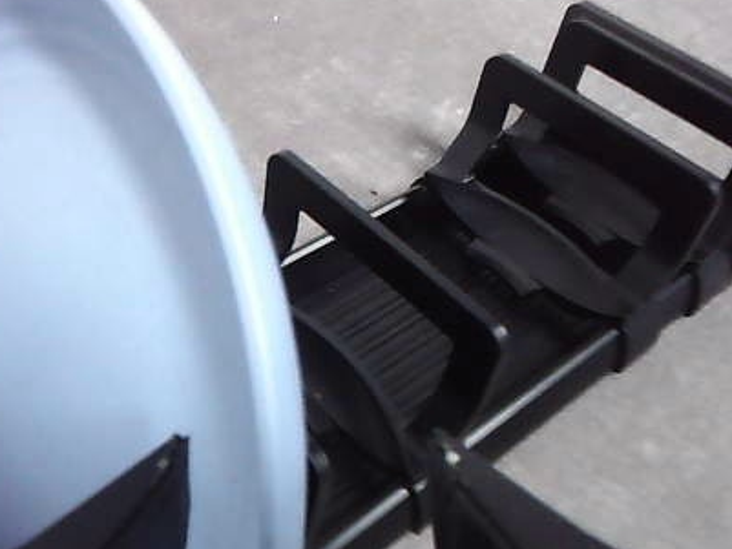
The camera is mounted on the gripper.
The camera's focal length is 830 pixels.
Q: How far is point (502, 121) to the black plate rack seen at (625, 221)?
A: around 7 centimetres
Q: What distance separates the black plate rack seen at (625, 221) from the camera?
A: around 35 centimetres
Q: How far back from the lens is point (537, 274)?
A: around 34 centimetres
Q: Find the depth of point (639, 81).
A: around 36 centimetres
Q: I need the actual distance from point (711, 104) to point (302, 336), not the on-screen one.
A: around 19 centimetres
